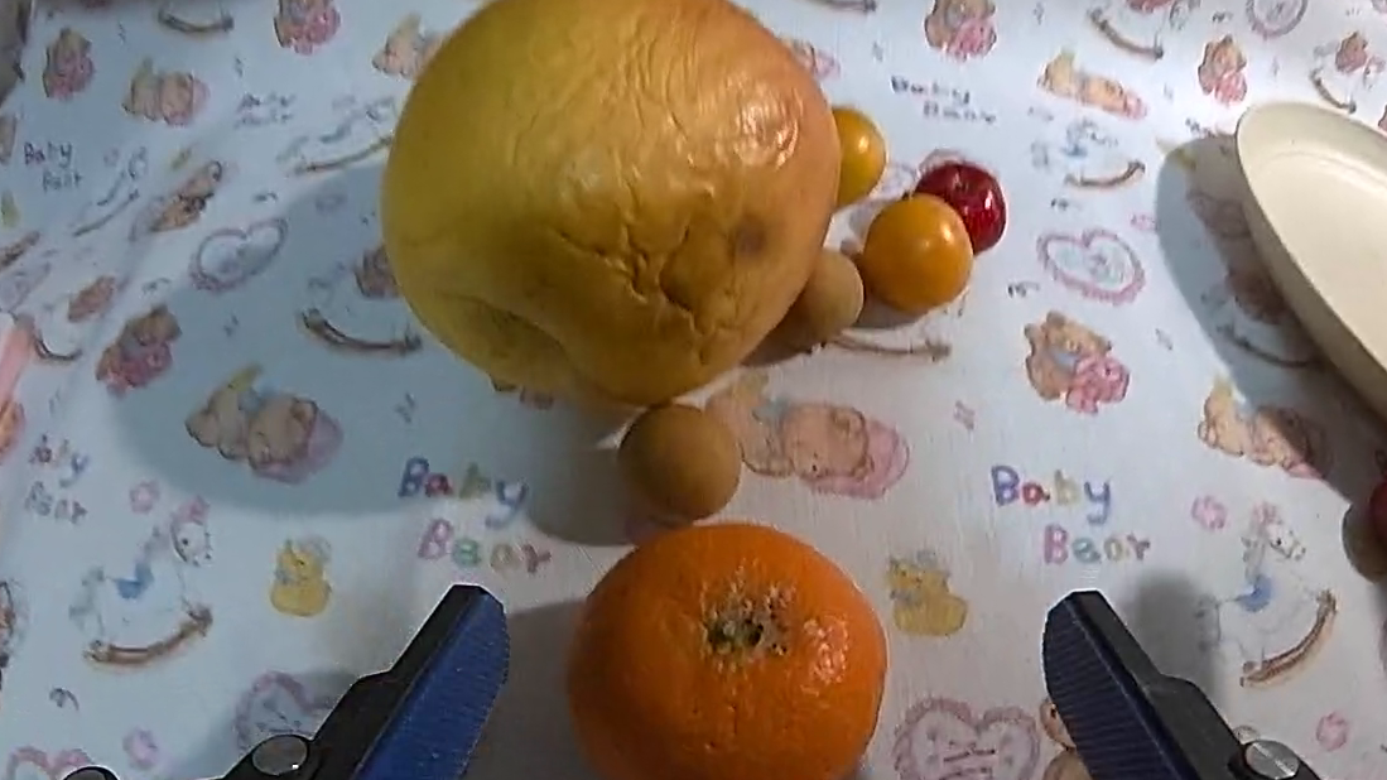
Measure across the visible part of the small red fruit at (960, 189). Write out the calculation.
Real size: about 2.6 cm
Edge pixels: (937, 166), (1002, 232)
Size in pixels = sqrt((1002 - 937)^2 + (232 - 166)^2) = 93 px
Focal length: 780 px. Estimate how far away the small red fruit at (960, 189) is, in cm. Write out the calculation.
Distance from the camera = focal length * real size / size in pixels = 780 * 2.6 / 93 = 21.8 cm
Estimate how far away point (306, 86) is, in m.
0.250
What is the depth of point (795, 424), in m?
0.173
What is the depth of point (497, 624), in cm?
10.7
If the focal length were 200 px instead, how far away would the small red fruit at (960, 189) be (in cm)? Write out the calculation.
Distance from the camera = focal length * real size / size in pixels = 200 * 2.6 / 93 = 5.6 cm
